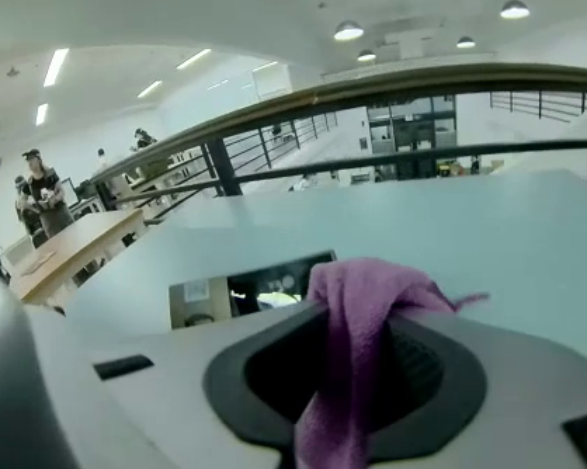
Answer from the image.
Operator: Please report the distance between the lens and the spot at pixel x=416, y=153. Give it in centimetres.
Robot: 48.9
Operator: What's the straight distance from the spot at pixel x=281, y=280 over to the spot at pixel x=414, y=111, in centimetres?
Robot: 720.0
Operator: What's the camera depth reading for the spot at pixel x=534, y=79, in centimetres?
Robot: 20.7
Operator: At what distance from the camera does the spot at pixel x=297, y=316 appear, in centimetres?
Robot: 9.0
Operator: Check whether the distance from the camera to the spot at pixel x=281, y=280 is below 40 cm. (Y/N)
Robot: Y
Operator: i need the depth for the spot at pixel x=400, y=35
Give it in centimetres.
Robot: 309.6
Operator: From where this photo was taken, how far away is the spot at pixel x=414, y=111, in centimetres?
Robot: 508.7
